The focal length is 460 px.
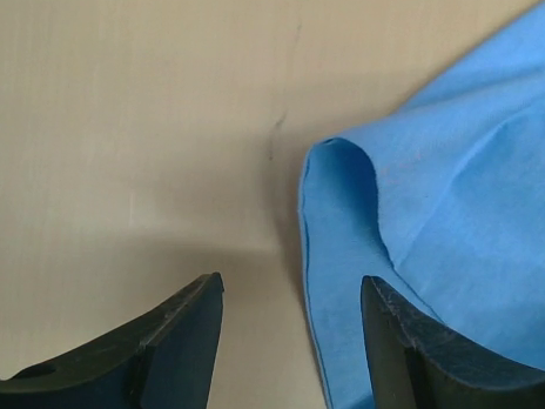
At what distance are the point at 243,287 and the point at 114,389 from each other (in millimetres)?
126

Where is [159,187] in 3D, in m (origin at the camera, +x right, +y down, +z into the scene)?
(-0.045, -0.007, 0.189)

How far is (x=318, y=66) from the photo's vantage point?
199 millimetres

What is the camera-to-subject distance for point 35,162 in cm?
18.4

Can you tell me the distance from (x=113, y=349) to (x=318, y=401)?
0.132 meters

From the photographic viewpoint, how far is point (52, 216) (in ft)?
0.603

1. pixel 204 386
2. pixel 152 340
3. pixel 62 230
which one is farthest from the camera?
pixel 62 230

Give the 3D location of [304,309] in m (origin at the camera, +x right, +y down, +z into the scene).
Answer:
(0.014, 0.045, 0.195)

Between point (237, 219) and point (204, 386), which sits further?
point (237, 219)

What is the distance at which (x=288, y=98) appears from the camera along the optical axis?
197 mm

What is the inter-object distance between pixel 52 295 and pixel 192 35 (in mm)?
117

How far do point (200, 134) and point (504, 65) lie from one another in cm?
13.9

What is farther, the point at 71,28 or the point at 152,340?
the point at 71,28

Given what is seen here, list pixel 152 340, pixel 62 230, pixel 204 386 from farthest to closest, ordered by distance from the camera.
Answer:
pixel 62 230 > pixel 204 386 > pixel 152 340

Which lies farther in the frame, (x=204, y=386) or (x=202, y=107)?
(x=202, y=107)

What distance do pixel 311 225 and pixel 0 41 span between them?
5.42 inches

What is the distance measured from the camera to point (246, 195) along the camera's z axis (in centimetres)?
19.3

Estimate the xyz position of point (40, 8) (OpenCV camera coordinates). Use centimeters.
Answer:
(-8.8, -7.4, 18.6)

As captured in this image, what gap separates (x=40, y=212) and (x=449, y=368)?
165 millimetres

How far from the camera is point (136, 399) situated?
0.075m

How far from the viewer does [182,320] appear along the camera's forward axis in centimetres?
10.3

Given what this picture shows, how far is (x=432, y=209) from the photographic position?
7.74 inches

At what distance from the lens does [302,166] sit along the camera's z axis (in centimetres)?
19.5
